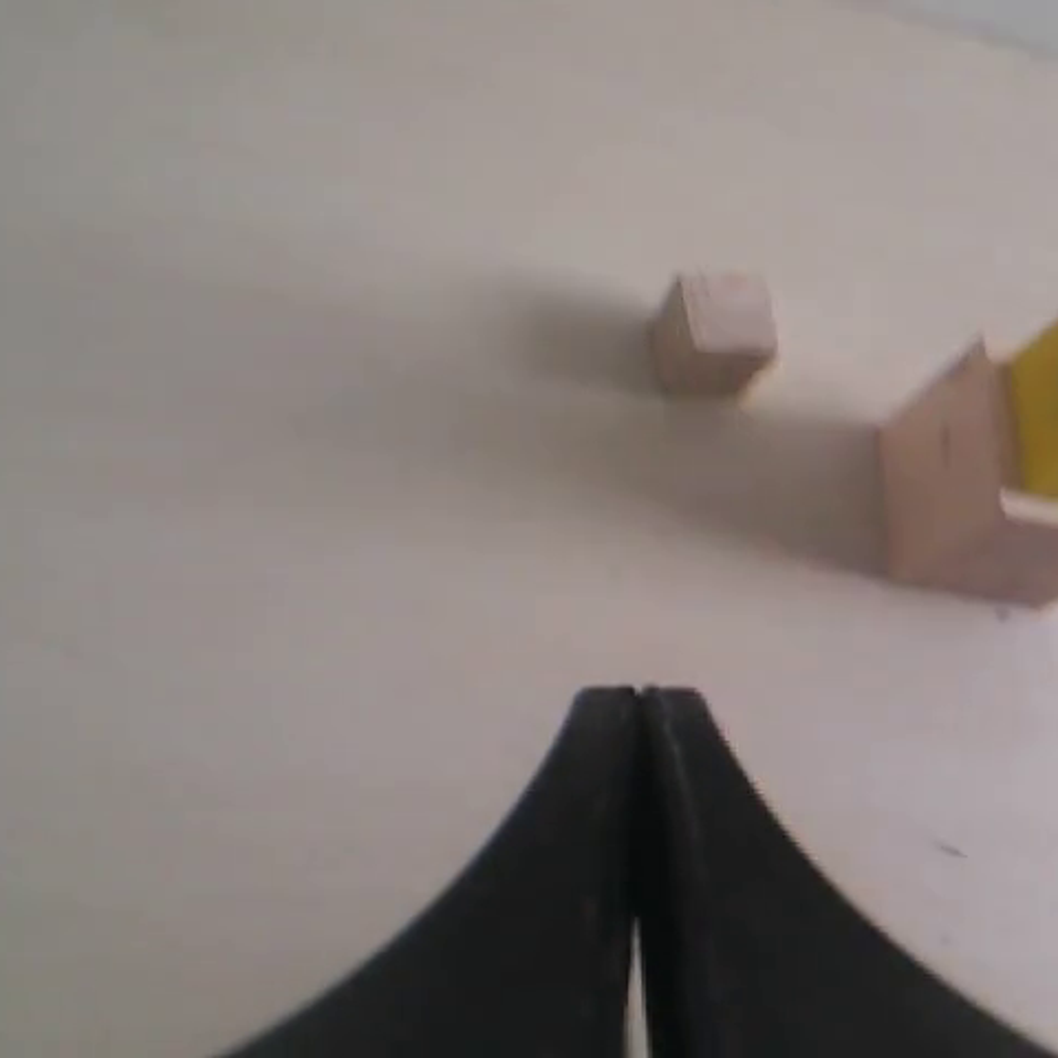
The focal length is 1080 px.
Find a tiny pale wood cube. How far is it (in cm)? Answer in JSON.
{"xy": [713, 331], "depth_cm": 43.4}
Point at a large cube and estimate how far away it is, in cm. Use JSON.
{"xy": [966, 534], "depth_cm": 40.7}
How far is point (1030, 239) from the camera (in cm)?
58.0
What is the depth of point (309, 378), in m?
0.413
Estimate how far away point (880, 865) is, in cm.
40.2
